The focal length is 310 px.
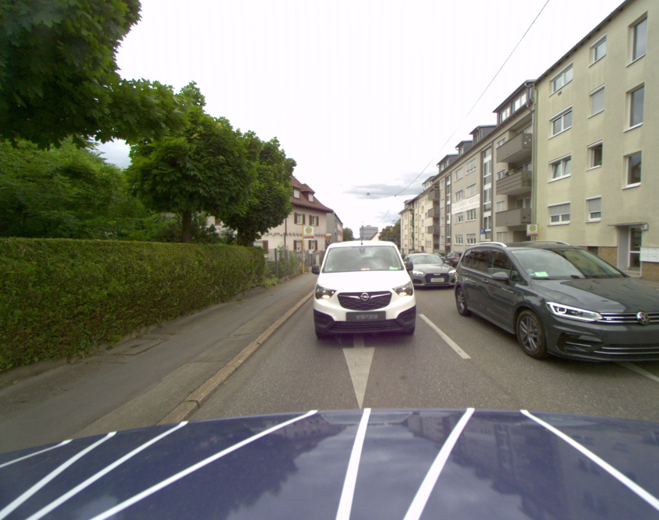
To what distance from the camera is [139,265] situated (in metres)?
5.63

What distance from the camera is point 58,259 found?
4.35 m

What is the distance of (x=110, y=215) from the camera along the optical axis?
11.1m

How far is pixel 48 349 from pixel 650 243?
19.2 metres

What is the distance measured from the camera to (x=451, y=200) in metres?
41.2

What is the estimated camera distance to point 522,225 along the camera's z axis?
21832mm

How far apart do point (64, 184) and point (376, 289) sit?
9147mm

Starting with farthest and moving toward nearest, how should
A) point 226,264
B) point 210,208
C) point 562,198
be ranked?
1. point 562,198
2. point 226,264
3. point 210,208

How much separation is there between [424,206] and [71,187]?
55875 millimetres

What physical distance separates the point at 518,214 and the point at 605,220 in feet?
22.9

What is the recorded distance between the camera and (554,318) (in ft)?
11.1

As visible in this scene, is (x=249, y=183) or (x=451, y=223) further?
(x=451, y=223)

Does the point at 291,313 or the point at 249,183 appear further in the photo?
the point at 291,313

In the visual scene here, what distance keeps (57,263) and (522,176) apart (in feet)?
80.6

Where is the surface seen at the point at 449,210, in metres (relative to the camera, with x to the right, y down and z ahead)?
(17.71, -7.20, 42.22)

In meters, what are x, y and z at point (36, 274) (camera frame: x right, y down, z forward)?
(-3.32, 0.16, 4.03)

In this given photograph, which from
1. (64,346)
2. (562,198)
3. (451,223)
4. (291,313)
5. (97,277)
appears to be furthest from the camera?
(451,223)

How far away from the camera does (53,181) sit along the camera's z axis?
32.9 feet

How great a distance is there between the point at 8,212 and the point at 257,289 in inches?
276

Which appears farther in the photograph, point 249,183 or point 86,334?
point 249,183

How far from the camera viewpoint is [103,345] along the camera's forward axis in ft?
16.4

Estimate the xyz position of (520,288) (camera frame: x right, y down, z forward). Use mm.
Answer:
(2954, 436, 4333)

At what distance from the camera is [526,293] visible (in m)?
3.94
